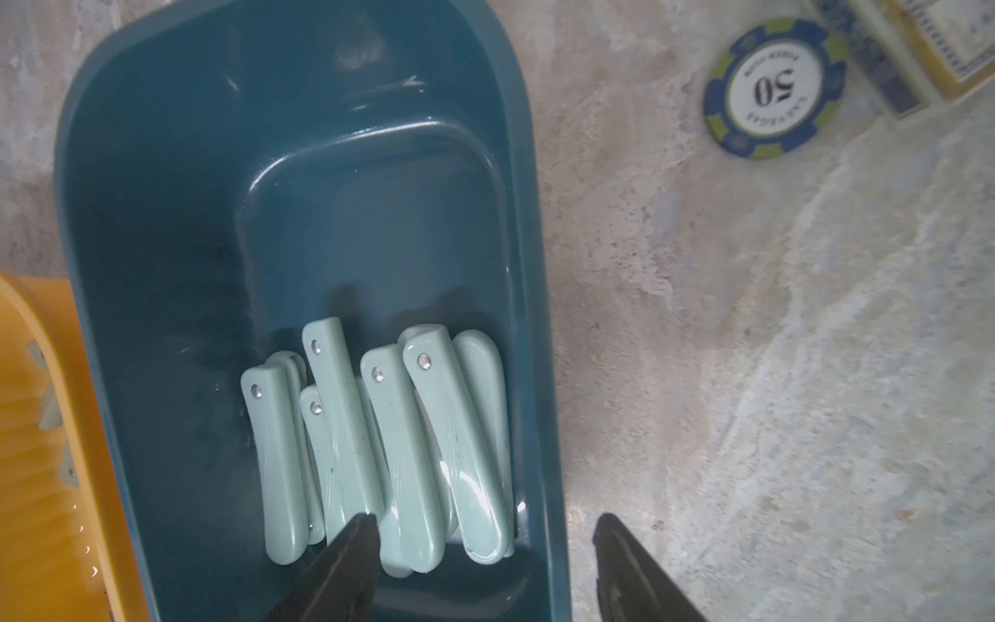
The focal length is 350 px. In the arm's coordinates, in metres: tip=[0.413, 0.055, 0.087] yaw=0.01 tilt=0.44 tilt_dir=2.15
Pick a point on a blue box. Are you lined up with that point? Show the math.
Blue box: pixel (161, 216)
Spot straight below the gripper: (520, 433)
Error right in the image ≈ -0.157 m
Error up in the image ≈ 0.089 m
Image right, in the arm's axes = (cos(yaw), sin(yaw)) = (cos(0.01), sin(0.01)) = (1.000, 0.010)
Image up, in the arm's axes = (-sin(yaw), cos(yaw)) = (-0.010, 1.000)
Move = error right × image right + error up × image up = -0.157 × (1.000, 0.010) + 0.089 × (-0.010, 1.000) = (-0.158, 0.087) m
Target = tip + move = (0.413, 0.055) + (-0.158, 0.087) = (0.255, 0.142) m
Length of the move = √((-0.158)² + 0.087²) = 0.180 m
Lined up (within 0.02 m)? 0.180 ≥ 0.02, so no
